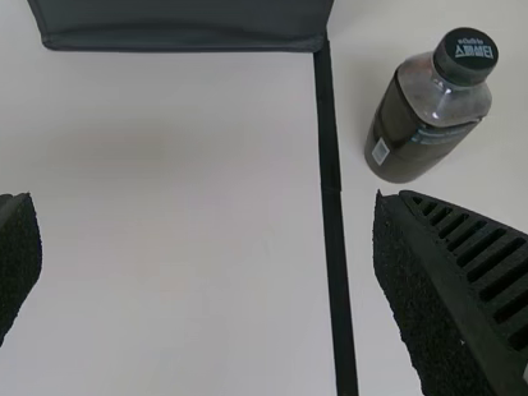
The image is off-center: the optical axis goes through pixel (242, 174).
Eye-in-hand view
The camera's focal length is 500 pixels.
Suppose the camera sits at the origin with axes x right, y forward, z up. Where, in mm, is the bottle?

(143, 364, 56)

